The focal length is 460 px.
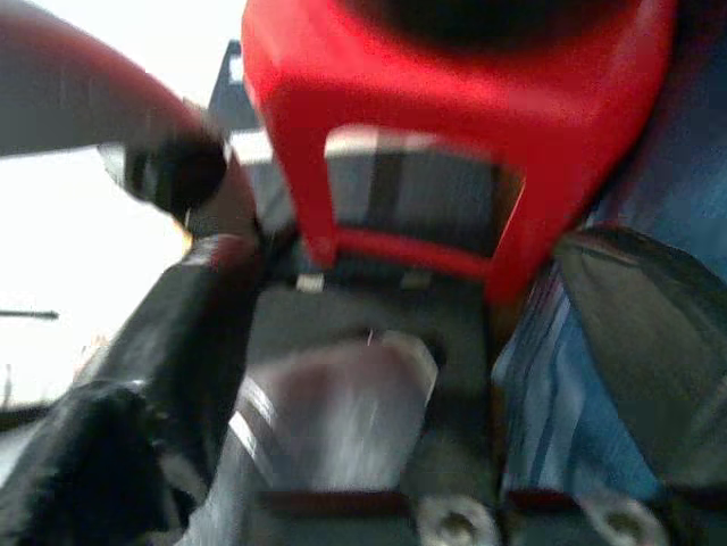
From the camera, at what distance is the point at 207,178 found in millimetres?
363

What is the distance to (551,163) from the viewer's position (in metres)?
0.339

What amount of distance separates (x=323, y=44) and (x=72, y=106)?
16.1 cm

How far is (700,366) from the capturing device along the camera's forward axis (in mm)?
64

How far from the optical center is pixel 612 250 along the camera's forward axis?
0.084 m

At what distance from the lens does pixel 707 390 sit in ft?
0.215

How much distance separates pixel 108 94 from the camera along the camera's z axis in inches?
9.84

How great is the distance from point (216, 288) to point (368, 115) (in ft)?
0.985

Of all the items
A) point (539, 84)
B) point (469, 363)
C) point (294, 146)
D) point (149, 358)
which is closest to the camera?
point (149, 358)

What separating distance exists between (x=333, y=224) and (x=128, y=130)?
352mm

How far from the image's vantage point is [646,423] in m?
0.075

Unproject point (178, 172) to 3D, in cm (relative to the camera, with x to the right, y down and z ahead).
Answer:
(-14.1, -7.3, 34.5)

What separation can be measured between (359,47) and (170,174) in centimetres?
16.7

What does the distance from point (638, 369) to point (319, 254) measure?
0.645m

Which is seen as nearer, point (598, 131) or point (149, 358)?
point (149, 358)

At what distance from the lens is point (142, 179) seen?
346 millimetres

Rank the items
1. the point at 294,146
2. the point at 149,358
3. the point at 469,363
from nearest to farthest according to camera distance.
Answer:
the point at 149,358, the point at 294,146, the point at 469,363

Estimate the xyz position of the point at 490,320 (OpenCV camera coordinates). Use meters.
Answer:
(0.178, 0.074, 0.653)

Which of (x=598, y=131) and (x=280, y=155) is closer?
(x=598, y=131)

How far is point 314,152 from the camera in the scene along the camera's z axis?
429 mm

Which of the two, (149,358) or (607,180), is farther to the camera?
(607,180)

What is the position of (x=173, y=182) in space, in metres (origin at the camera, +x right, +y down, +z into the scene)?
(-0.148, -0.066, 0.352)

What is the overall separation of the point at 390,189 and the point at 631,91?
0.470m
